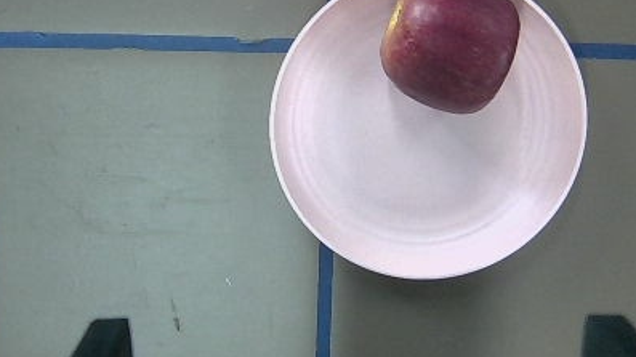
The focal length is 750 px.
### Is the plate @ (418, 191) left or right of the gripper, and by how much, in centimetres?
5.8 cm right

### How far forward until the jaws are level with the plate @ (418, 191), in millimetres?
333 mm

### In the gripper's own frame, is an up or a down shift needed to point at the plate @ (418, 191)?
down

